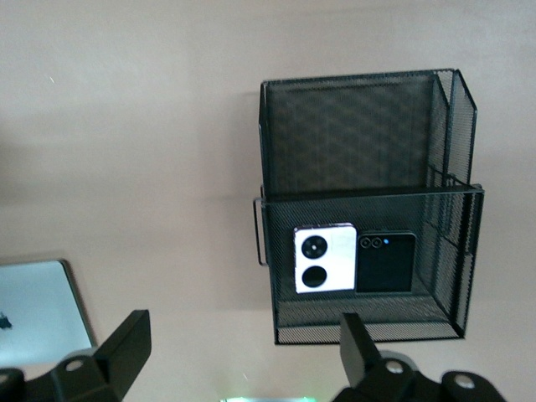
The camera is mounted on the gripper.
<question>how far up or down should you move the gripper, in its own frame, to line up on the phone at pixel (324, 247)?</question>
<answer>Down: 0.8 inches.</answer>
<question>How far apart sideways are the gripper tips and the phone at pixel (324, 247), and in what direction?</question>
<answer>Right: 3.1 inches.</answer>
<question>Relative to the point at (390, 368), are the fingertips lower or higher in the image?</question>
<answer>Higher.</answer>
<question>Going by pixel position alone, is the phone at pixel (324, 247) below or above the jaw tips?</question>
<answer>Above.</answer>
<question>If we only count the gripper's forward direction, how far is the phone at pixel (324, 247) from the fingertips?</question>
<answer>8.9 inches.</answer>
